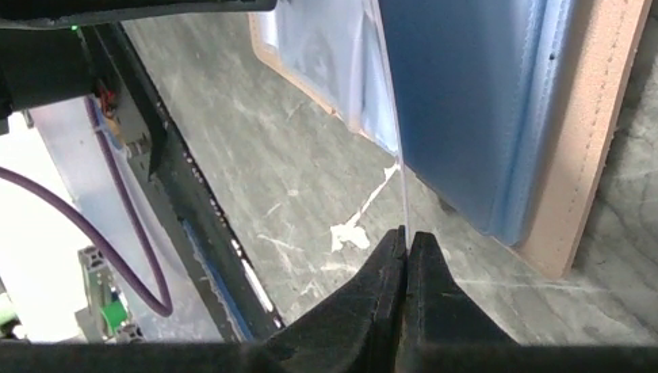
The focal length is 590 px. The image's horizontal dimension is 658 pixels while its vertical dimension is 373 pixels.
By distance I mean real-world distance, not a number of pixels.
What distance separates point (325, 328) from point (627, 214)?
77 mm

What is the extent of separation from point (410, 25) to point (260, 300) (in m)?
0.247

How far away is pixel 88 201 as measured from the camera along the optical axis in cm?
79.1

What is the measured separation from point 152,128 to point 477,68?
303 millimetres

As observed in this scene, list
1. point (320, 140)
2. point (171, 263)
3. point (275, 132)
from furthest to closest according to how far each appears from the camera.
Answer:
point (171, 263) > point (275, 132) > point (320, 140)

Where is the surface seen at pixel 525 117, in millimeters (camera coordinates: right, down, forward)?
(43, -15, 124)

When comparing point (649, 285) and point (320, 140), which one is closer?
point (649, 285)

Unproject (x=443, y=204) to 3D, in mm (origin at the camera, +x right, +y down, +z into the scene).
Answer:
(36, 5, 180)

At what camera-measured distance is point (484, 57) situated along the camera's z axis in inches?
5.11

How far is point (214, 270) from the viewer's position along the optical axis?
0.417 metres

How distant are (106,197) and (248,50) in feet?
1.509

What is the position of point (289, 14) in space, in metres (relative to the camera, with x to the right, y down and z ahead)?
(-0.013, -0.059, 0.206)

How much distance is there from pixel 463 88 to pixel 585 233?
0.046m

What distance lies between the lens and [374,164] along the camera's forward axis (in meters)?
0.205

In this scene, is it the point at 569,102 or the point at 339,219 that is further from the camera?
the point at 339,219

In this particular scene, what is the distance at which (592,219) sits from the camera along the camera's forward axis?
0.432 feet

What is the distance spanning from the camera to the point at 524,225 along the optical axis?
140mm

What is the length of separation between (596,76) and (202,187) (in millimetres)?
299

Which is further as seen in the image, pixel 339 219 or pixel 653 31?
pixel 339 219

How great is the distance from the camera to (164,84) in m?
0.371

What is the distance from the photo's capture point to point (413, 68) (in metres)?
0.156

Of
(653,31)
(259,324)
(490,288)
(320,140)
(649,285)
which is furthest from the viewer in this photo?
(259,324)

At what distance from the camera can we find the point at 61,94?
0.429 m
